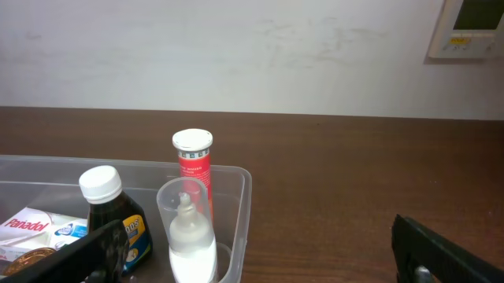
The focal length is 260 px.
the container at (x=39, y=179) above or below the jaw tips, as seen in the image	above
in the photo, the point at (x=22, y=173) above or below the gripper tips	above
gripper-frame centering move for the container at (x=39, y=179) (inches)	left: 9.6 / down: 3.6
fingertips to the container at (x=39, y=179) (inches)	12.3
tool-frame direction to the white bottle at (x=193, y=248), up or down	down
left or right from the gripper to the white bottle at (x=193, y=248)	left
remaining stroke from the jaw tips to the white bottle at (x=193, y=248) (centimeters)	4.6
